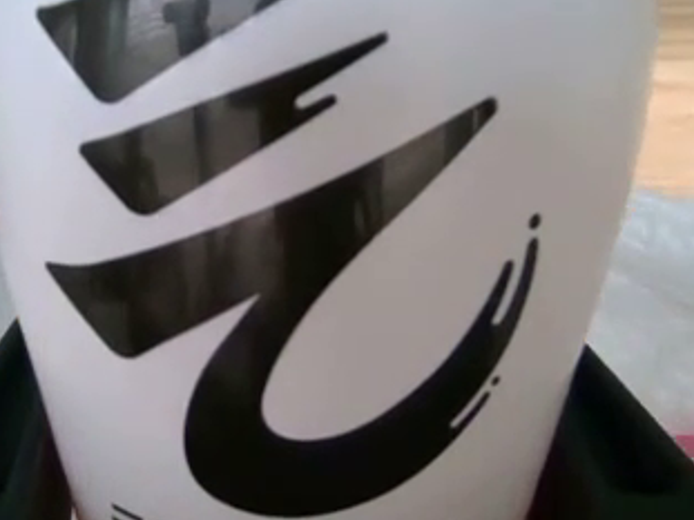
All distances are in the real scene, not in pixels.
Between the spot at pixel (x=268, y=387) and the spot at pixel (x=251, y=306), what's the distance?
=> 0.008 meters
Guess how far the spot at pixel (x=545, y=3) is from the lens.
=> 0.057 meters
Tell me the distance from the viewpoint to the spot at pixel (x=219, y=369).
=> 0.064 meters
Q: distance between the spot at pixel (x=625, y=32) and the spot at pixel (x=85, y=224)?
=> 0.046 meters
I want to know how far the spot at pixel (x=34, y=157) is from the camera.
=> 0.059 meters
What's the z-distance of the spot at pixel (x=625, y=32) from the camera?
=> 0.062 meters
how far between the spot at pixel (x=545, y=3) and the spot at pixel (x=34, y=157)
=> 0.042 meters
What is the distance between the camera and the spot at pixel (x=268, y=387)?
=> 0.065 meters
